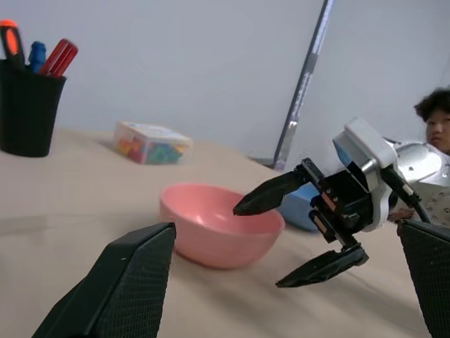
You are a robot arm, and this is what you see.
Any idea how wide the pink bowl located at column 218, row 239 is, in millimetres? Looks like 111 mm.
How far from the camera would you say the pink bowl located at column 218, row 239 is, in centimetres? Its depth is about 29 cm.
